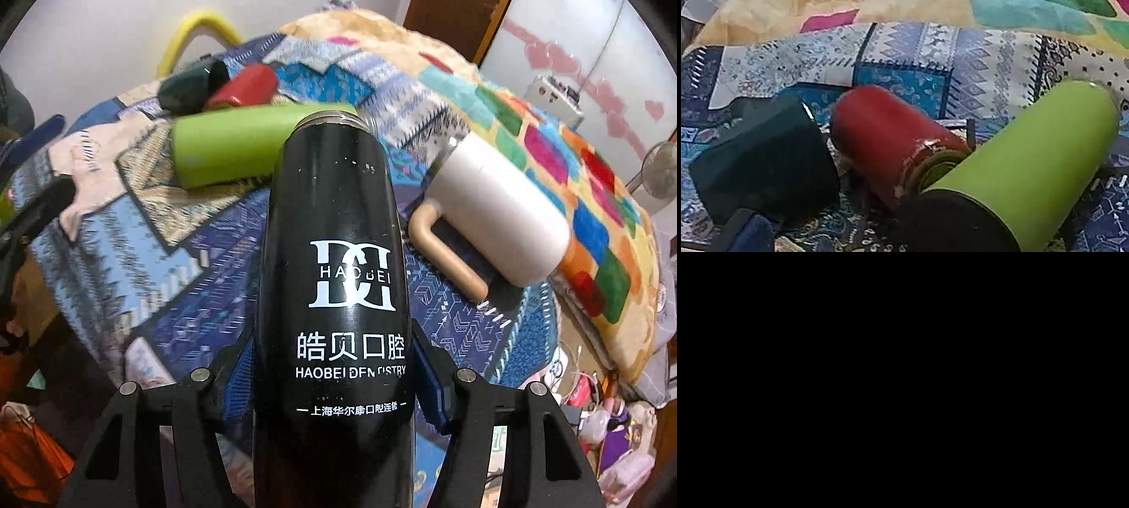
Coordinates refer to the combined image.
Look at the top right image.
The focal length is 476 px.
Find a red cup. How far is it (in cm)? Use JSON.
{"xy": [894, 146], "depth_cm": 27.2}
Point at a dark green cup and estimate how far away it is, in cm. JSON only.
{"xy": [767, 165], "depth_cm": 26.5}
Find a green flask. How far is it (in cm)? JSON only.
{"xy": [1017, 176], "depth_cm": 22.4}
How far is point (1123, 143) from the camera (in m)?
0.360
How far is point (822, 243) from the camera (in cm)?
25.1
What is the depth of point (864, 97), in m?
0.329
